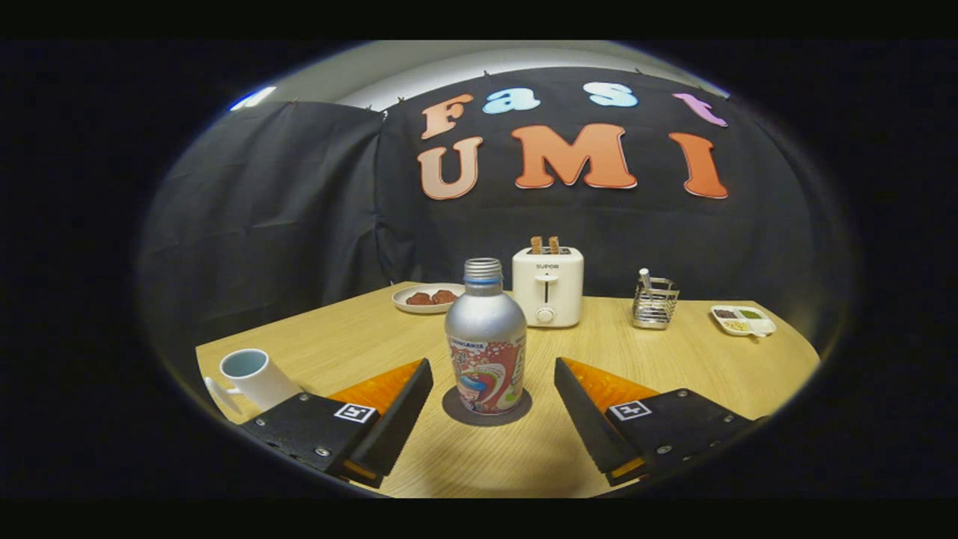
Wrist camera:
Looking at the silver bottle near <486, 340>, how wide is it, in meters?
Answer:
0.067 m.
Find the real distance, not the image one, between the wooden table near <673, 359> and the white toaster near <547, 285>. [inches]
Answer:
10.5 in.
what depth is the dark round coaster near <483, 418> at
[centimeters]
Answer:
21.4 cm.
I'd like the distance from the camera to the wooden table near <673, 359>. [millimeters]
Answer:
271 mm.
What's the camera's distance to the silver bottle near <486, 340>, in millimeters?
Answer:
188 mm.
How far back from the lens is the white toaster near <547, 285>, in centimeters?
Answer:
42.3 cm.
